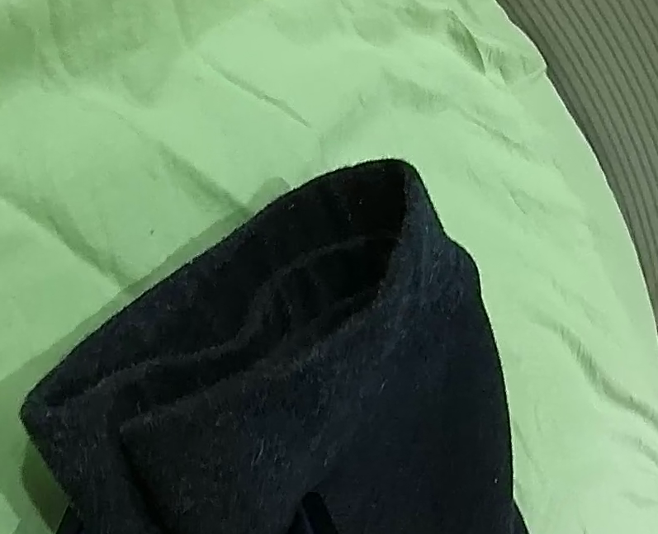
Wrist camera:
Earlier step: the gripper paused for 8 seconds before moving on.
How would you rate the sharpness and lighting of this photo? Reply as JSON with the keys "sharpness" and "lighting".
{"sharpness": "slightly soft", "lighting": "somewhat dim"}
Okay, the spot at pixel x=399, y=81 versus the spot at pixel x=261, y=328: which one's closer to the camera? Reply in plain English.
Closer: the spot at pixel x=261, y=328
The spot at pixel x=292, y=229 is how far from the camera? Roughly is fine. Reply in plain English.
It's about 150 mm away.
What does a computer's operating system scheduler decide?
It decides which process or thread gets to run on the processor and when.
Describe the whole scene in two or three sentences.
A dark, fuzzy fabric item with an open end lies on a wrinkled light green cloth. A striped surface shows in the upper right corner, and a small black tip pokes in at the bottom edge.
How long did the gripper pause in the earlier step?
8 seconds
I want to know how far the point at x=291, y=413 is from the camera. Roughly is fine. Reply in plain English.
102 mm, roughly.
